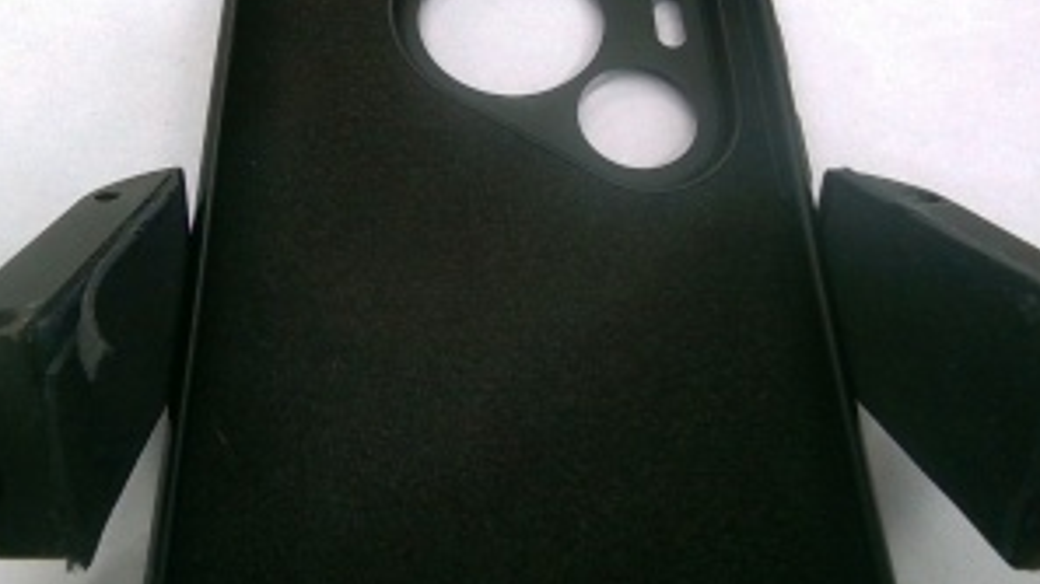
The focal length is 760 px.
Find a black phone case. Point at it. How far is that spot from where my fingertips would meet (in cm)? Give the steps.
Where the fingertips would meet: pixel (488, 216), depth ≈ 11.2 cm
Black phone case: pixel (516, 421), depth ≈ 8.2 cm
Forward = object depth − fingertip depth = 8.2 − 11.2 = -3.0 cm
Right of the fingertips ≈ 0.1 cm
Down from the fingertips ≈ 2.2 cm
Total distance = √(forward² + right² + down²) = √((-3.0)² + 0.1² + 2.2²) = 3.7 cm
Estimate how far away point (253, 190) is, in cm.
9.4
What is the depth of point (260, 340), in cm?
8.6
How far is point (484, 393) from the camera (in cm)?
8.4
